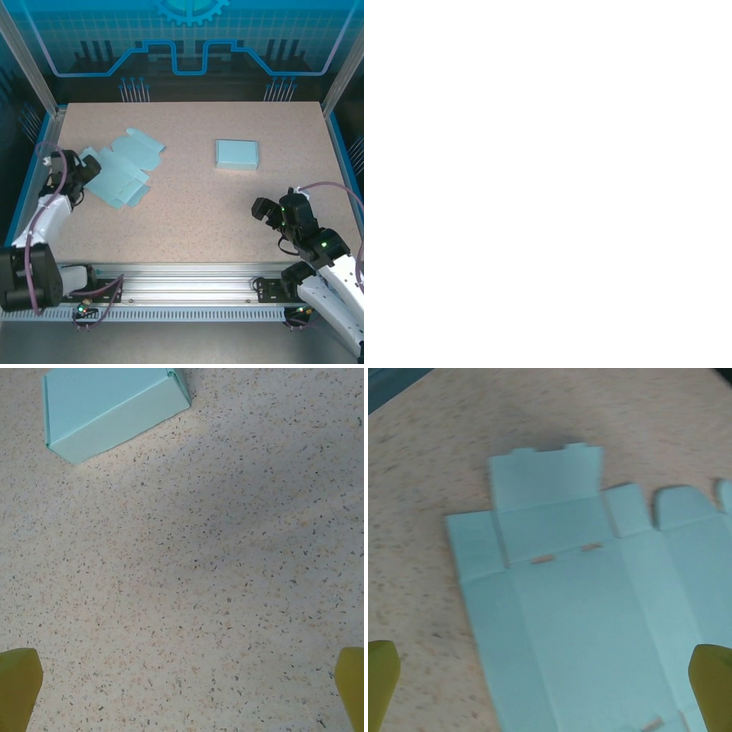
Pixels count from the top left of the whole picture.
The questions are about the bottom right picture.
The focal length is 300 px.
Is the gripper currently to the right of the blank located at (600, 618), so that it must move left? Nope.
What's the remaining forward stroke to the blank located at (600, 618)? 114 mm.
